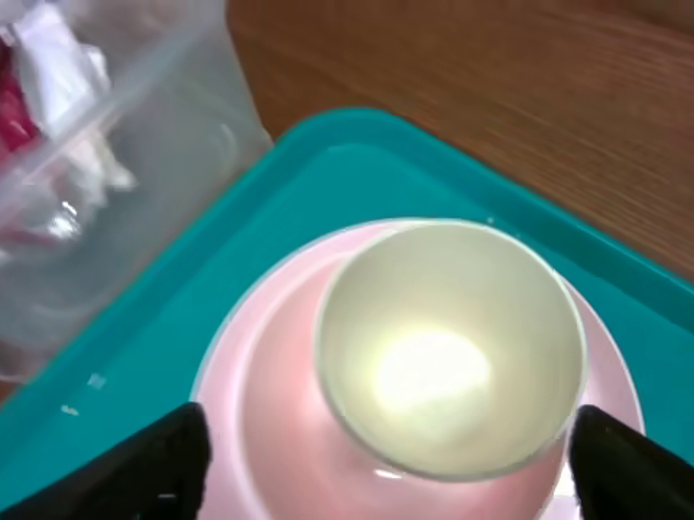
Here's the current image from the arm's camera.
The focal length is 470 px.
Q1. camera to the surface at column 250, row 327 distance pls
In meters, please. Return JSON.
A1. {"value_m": 0.222}

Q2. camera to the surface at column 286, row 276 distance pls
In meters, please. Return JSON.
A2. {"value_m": 0.229}

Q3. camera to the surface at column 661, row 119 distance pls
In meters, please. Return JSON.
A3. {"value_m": 0.259}

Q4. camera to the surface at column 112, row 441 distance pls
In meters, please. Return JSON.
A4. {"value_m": 0.228}

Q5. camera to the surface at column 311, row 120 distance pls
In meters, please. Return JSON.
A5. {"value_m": 0.274}

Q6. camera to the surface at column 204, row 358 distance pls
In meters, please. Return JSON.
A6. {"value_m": 0.236}

